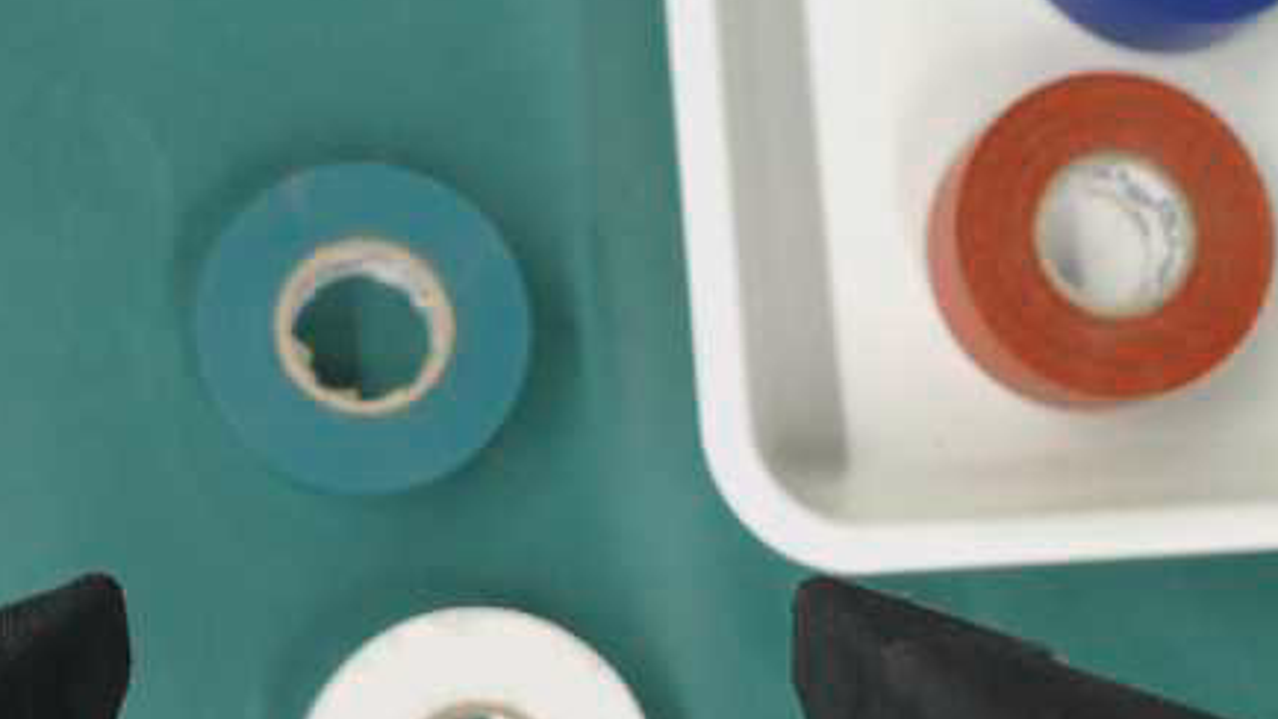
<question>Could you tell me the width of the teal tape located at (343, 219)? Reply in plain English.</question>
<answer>The physical width of the teal tape located at (343, 219) comes out to 0.069 m.</answer>
